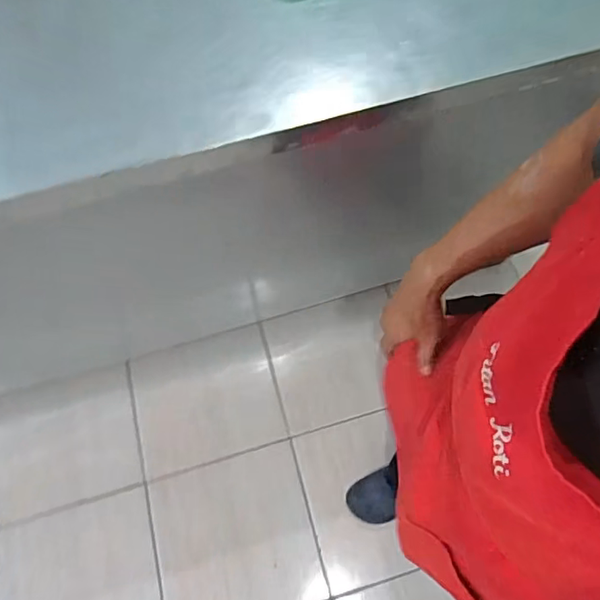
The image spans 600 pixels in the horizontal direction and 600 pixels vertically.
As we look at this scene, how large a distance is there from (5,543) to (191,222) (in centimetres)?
109.1

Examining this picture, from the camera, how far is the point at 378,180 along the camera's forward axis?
3.046ft

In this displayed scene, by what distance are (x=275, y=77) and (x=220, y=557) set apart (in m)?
1.170

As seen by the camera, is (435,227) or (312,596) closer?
(435,227)

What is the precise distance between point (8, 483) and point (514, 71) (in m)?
1.551

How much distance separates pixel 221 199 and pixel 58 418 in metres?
0.936

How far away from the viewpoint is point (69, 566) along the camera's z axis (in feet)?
4.530

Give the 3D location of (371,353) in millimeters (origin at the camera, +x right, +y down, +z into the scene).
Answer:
(204, 148, 1451)

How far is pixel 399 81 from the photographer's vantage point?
2.507 feet

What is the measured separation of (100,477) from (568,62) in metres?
1.429

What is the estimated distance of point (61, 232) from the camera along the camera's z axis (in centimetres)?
83.8

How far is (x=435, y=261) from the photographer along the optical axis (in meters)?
0.600

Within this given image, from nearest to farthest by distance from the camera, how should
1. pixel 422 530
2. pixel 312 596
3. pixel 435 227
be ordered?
pixel 422 530 < pixel 435 227 < pixel 312 596

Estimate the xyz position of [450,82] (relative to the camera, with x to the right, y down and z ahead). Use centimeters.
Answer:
(23.2, -33.5, 77.0)

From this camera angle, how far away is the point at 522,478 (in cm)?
32.5

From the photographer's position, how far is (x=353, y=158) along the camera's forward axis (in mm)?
859

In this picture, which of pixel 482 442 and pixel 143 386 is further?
pixel 143 386

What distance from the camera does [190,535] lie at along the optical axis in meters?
1.389

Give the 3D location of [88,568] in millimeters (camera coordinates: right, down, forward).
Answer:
(-531, 678, 1370)

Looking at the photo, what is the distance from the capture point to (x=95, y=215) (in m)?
0.801

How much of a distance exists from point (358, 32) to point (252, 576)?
1.265 meters

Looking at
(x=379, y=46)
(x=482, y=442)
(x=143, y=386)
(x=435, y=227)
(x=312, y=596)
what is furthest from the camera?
(x=143, y=386)

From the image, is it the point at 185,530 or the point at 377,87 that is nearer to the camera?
the point at 377,87
